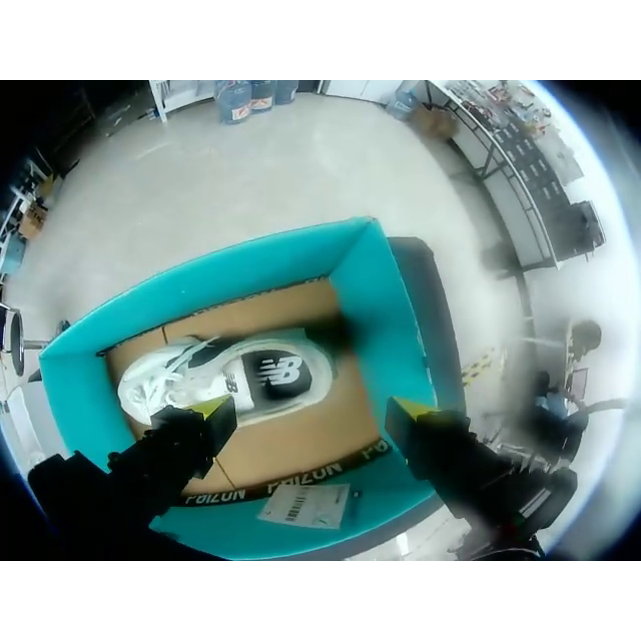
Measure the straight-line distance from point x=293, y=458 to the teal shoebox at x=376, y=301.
About 249 mm
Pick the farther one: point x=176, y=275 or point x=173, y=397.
Point x=173, y=397
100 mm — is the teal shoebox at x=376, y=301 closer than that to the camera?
No
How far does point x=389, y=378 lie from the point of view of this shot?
About 216 mm
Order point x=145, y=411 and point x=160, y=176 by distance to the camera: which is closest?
Point x=145, y=411
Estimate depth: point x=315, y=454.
About 272 mm
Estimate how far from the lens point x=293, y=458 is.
About 266 mm
